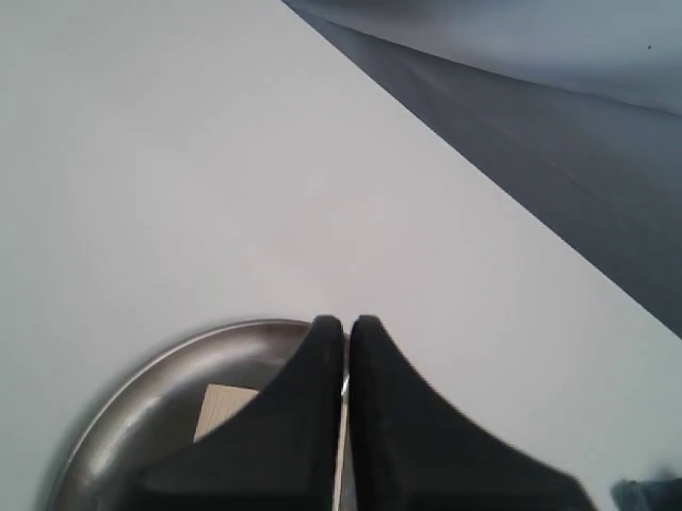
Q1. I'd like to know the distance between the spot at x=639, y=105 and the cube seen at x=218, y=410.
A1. 26.2 inches.

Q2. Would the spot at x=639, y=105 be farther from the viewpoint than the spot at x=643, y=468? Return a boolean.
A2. True

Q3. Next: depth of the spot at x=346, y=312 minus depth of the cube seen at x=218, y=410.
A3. 5.6 inches.

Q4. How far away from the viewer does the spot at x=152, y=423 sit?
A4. 13.5 inches.

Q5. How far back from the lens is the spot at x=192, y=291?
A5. 15.8 inches.

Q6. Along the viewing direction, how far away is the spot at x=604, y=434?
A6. 15.9 inches.

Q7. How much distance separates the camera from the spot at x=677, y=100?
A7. 25.8 inches.

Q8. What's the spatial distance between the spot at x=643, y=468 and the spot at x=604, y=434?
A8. 1.4 inches.

